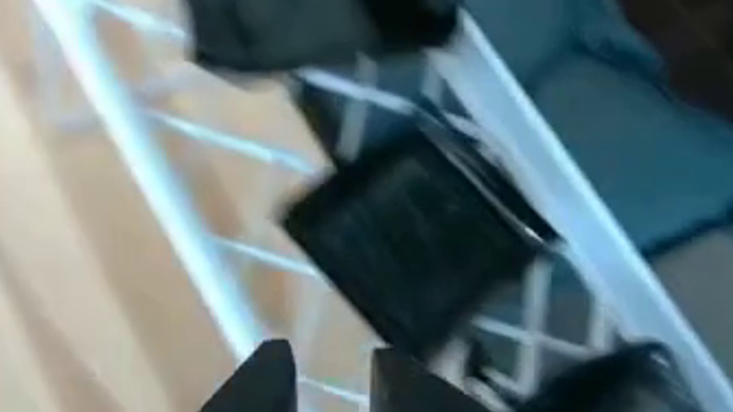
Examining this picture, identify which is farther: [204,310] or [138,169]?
[204,310]

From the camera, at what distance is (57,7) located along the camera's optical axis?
22.8 centimetres

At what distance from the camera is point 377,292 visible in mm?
209

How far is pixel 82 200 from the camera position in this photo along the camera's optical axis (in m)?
0.353

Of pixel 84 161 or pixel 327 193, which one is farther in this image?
pixel 84 161

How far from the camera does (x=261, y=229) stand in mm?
378

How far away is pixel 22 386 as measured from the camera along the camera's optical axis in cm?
31.0

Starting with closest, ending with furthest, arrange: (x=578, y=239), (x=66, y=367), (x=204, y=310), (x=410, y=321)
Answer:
1. (x=410, y=321)
2. (x=578, y=239)
3. (x=66, y=367)
4. (x=204, y=310)

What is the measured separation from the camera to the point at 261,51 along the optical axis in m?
0.216

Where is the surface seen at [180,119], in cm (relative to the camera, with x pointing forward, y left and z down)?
(38.8, 10.4, -4.8)

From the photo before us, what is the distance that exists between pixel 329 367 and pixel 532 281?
16.5 cm

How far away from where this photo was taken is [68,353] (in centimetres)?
32.2

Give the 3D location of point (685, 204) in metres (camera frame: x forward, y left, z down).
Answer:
(0.755, -0.316, 0.001)

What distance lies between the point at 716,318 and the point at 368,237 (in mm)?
1288

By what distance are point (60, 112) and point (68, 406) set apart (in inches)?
6.15

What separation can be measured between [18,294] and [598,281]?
0.849 ft

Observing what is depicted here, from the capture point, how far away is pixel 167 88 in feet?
1.291

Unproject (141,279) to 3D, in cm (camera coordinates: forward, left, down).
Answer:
(34.7, 11.5, 3.7)

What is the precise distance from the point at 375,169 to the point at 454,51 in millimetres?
71

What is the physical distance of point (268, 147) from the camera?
397mm

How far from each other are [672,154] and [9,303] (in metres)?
0.649

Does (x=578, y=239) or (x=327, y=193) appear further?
(x=578, y=239)

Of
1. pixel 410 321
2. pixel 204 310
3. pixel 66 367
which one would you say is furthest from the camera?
pixel 204 310
